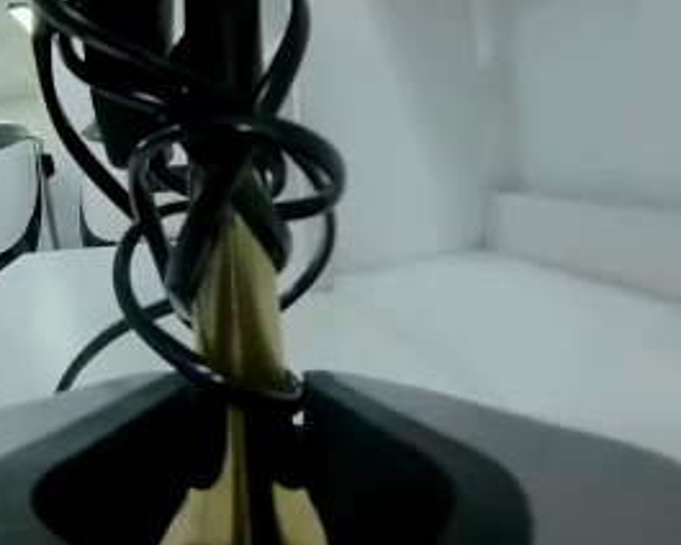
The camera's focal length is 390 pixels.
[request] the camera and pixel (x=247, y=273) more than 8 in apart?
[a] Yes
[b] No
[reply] b
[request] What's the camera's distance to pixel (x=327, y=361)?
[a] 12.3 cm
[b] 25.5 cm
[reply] b
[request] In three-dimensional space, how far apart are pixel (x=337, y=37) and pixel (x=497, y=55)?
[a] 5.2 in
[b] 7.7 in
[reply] b
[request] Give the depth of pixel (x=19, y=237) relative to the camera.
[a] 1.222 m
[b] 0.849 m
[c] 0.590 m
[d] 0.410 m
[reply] b
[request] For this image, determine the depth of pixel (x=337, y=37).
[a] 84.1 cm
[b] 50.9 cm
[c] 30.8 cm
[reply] c
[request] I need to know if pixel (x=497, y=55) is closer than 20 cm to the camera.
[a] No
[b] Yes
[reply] a
